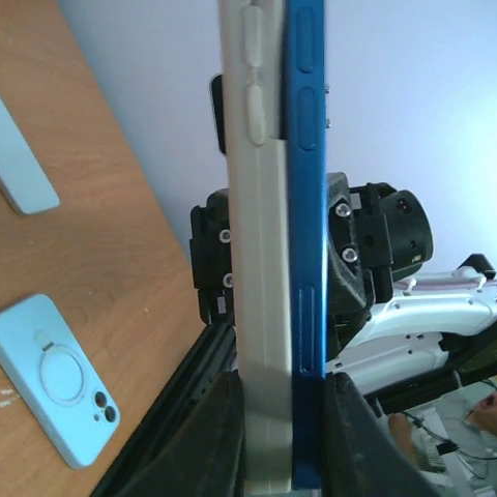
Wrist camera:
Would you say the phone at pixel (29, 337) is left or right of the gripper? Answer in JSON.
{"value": "left"}

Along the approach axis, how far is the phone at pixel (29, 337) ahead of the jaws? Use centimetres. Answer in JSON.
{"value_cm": 20.6}

